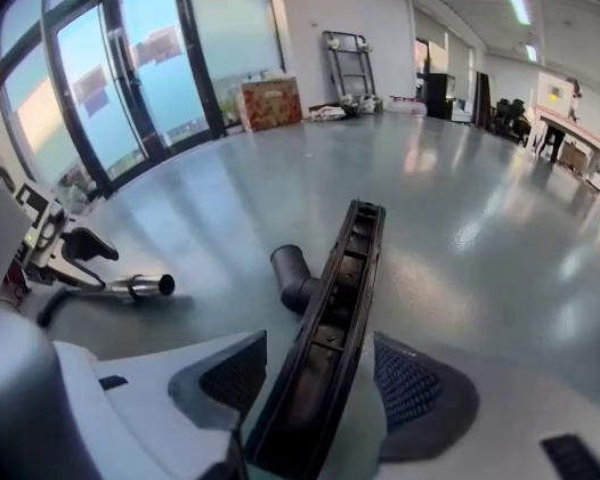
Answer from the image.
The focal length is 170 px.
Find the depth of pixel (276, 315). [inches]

6.8

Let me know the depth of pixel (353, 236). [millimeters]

144

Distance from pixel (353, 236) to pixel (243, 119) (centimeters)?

209.2

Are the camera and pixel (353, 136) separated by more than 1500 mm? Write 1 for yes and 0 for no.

0

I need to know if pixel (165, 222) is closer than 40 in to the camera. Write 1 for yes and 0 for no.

1

